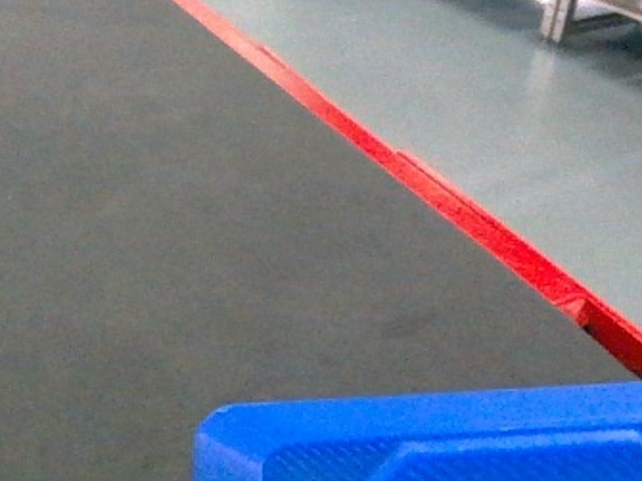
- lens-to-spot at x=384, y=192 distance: 62.0 cm.
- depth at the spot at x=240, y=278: 51.3 cm.
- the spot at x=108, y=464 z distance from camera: 37.8 cm.
